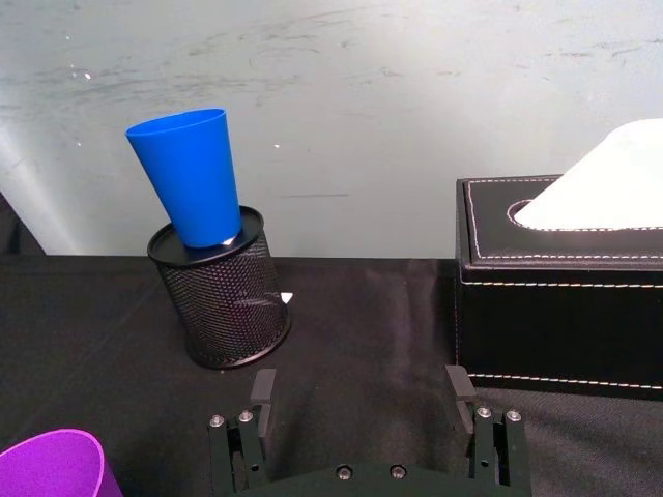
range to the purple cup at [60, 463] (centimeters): 18.1
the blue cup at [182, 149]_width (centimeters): 5.0
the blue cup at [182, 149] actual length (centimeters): 9.2
